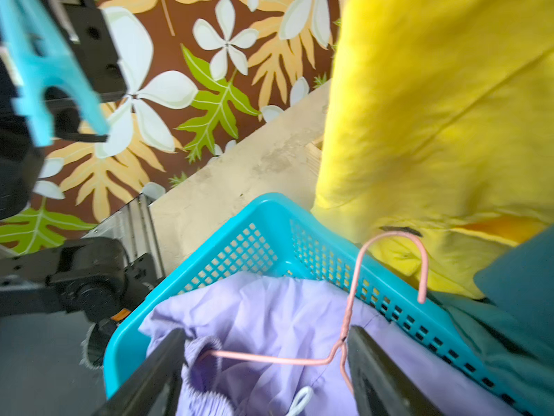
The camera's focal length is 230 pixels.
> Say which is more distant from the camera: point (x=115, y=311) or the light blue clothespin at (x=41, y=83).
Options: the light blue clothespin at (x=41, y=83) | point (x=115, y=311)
point (x=115, y=311)
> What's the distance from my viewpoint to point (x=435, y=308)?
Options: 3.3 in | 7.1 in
7.1 in
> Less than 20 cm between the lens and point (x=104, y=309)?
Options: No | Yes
No
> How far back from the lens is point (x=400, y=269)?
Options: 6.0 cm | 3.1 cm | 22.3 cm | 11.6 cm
22.3 cm
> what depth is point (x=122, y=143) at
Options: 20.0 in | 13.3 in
20.0 in
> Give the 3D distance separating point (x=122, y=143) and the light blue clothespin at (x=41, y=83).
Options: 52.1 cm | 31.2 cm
52.1 cm
